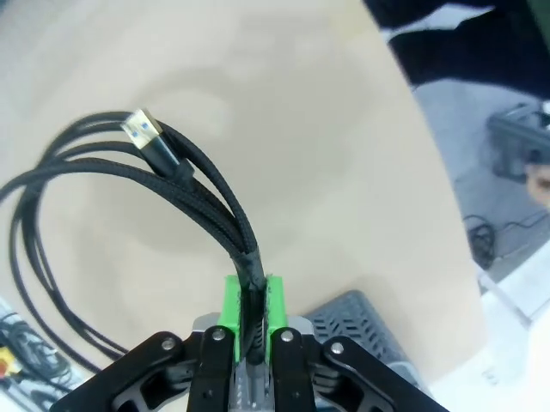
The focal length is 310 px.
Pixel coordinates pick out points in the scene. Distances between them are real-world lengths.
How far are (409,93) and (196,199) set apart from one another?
0.249 metres

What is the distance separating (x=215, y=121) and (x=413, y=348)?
1.391ft

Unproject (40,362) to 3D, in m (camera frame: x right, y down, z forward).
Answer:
(-0.593, 0.379, 0.563)

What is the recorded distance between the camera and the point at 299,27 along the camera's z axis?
245mm

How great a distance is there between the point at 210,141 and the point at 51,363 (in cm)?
72.4

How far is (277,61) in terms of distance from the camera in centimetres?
25.6

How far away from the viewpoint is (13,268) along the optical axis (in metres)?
0.313

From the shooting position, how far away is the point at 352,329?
1.004 feet

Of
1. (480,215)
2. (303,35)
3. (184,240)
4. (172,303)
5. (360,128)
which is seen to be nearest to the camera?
(303,35)

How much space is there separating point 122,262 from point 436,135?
1.258m

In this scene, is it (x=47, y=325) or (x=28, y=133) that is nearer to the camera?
(x=28, y=133)

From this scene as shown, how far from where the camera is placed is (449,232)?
342mm

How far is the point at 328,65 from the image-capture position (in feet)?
0.854

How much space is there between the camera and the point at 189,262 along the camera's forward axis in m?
0.328

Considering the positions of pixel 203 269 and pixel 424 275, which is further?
pixel 424 275

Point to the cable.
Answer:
(132, 173)

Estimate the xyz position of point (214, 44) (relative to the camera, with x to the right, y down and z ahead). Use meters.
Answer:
(-0.054, -0.149, 0.245)

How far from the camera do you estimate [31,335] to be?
0.535m
